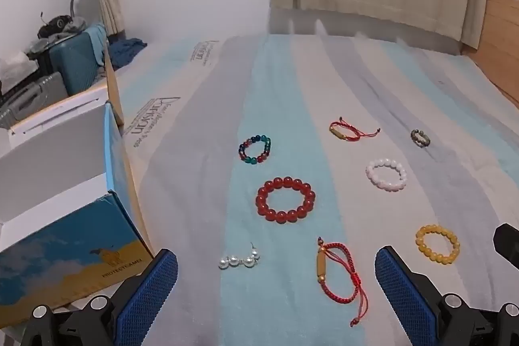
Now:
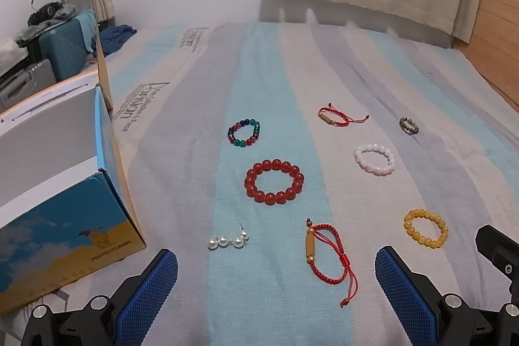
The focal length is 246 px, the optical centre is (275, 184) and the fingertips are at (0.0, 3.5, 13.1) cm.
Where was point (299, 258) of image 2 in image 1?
[310, 278]
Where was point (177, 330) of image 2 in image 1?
out of view
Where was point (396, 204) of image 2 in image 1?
[408, 220]
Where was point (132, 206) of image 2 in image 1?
[143, 224]
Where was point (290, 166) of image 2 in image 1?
[301, 183]
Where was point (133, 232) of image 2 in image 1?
[143, 251]
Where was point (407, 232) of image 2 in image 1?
[419, 249]
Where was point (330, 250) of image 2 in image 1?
[341, 269]
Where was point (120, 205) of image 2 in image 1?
[130, 225]
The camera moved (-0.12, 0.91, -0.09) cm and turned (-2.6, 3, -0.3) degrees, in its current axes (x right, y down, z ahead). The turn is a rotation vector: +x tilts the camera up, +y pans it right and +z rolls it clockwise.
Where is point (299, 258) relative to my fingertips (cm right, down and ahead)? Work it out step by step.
Match in image 1: (310, 278)
Lens distortion: small
Corrected for the turn = (310, 278) rotated by (2.6, -3, 0.3) degrees = (296, 265)
Parallax in y = 265 - 258 = 7 px, too small to triangulate
Estimated depth: about 25.3 cm
Right of the camera: about 2.5 cm
Down from the camera: about 7.9 cm
Offset = (right, down, depth) - fingertips = (2.5, 7.9, 25.3) - (0.0, 3.5, 13.1) = (2.5, 4.4, 12.2) cm
Between the fingers? no
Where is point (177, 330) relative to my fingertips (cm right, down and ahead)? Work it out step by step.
Match in image 1: out of view, so can't triangulate
Estimated depth: about 18.9 cm
Right of the camera: about -9.3 cm
Down from the camera: about 13.9 cm
Offset = (right, down, depth) - fingertips = (-9.3, 13.9, 18.9) - (0.0, 3.5, 13.1) = (-9.3, 10.4, 5.8) cm
Between the fingers? no
